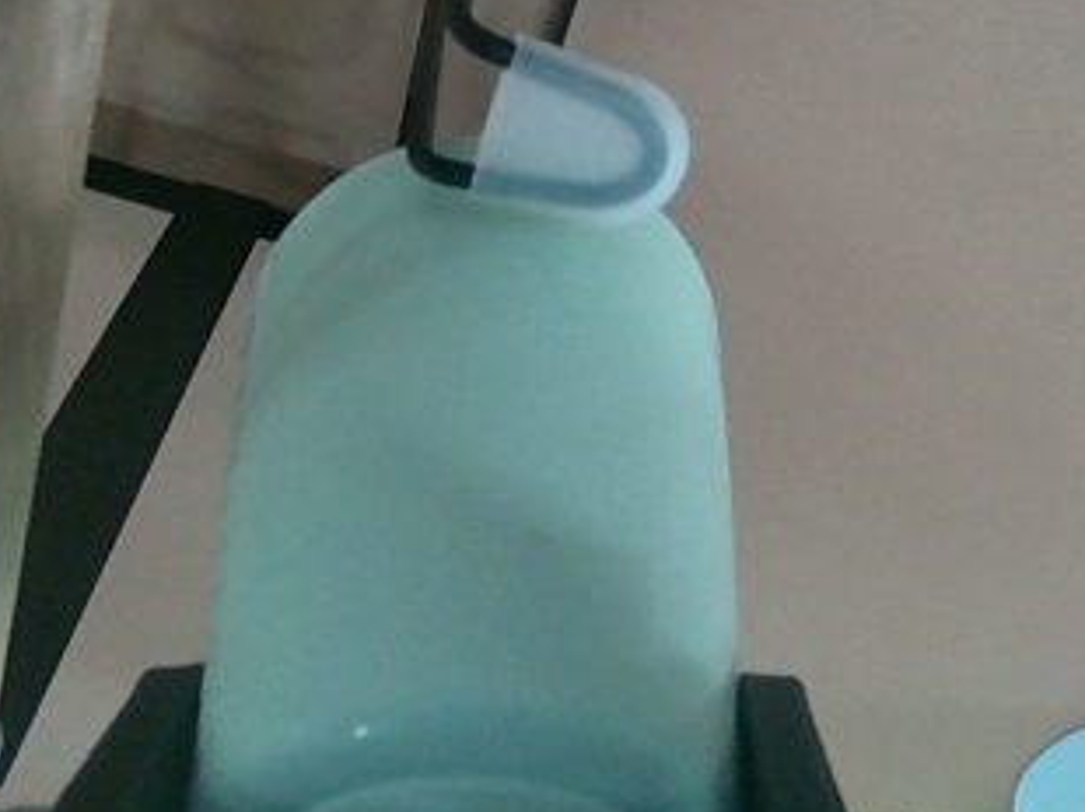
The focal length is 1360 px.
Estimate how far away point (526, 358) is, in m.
0.154
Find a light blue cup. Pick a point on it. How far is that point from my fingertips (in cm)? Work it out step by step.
Where the fingertips would meet: pixel (483, 740), depth ≈ 16.4 cm
Light blue cup: pixel (467, 722), depth ≈ 12.0 cm
Ahead = object depth - fingertip depth = 12.0 - 16.4 = -4.4 cm
Right of the fingertips ≈ 0.1 cm
Down from the fingertips ≈ -1.7 cm
Total distance = sqrt(ahead^2 + right^2 + down^2) = sqrt((-4.4)^2 + 0.1^2 + (-1.7)^2) = 4.7 cm
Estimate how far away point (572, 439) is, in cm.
14.6
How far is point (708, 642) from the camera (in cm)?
13.8
